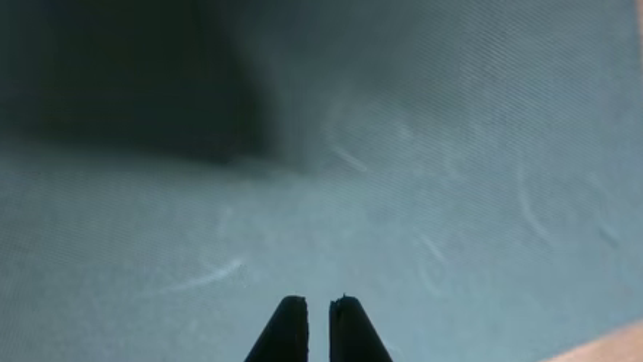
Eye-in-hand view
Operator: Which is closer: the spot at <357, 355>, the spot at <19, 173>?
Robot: the spot at <357, 355>
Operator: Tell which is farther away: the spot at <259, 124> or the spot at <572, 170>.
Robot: the spot at <572, 170>
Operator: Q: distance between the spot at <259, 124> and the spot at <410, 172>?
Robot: approximately 4.4 centimetres
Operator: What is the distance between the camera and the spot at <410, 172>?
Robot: approximately 13.1 centimetres
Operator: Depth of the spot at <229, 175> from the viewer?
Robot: approximately 12.3 centimetres
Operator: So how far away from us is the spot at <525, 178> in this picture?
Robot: approximately 13.8 centimetres
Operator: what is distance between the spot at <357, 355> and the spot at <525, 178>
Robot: approximately 9.2 centimetres
